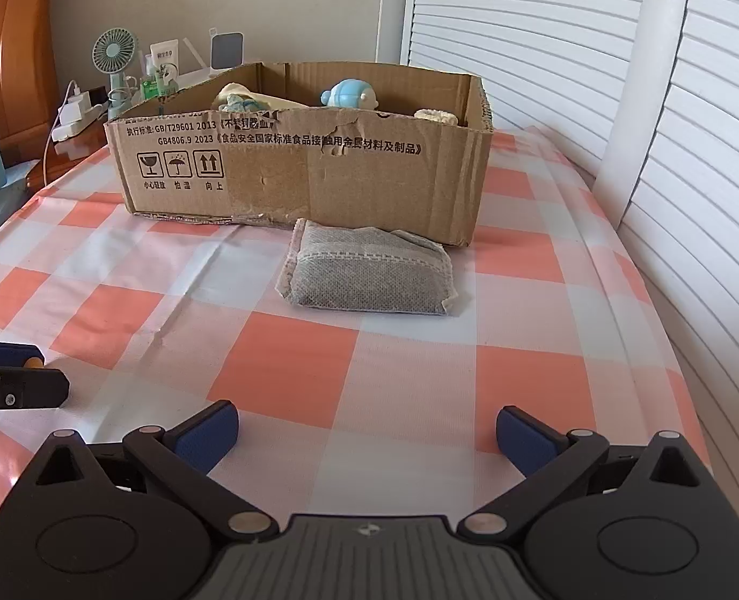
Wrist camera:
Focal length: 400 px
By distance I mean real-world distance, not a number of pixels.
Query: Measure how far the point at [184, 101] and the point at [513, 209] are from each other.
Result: 28.3 cm
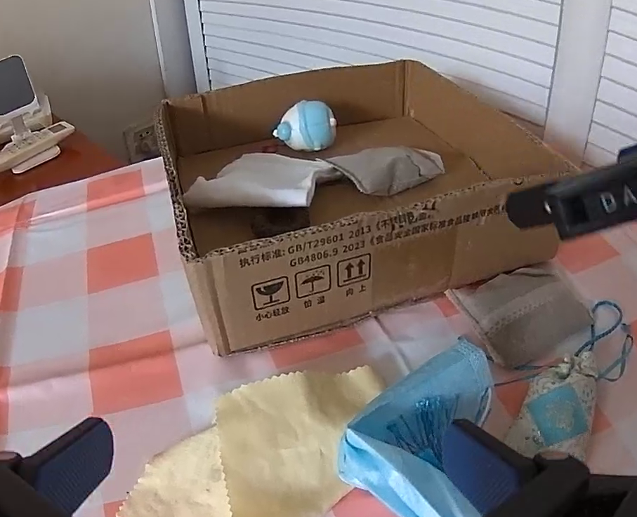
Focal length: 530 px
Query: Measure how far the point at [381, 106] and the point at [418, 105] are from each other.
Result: 3.8 cm
